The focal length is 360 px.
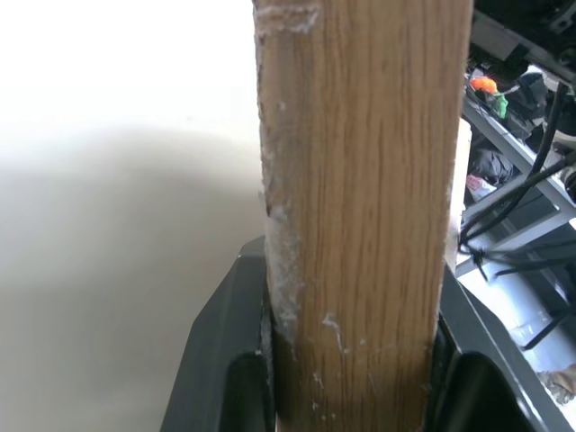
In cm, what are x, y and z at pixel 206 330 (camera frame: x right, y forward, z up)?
(-1.4, 6.0, -1.9)

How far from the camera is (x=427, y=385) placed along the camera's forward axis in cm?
6.3

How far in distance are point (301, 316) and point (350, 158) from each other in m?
0.03

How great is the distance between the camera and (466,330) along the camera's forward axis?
0.06 meters

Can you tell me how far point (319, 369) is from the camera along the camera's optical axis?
61mm

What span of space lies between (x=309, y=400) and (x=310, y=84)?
2.15 inches

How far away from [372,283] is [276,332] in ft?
0.06

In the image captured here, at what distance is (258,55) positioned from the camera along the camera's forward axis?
0.06 meters

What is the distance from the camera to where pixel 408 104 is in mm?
55

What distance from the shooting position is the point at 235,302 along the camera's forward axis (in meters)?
0.06

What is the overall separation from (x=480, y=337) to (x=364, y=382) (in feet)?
0.07

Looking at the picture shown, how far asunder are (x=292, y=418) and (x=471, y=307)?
0.04 meters

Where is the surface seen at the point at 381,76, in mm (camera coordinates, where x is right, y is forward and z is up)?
(14, 54, 22)

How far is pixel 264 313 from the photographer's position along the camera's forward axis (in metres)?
0.06

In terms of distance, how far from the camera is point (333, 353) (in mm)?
60

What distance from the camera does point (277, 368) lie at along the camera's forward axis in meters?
0.07

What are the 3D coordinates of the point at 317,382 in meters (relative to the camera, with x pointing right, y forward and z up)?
(0.005, 0.062, -0.029)

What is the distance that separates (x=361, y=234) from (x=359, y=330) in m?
0.02
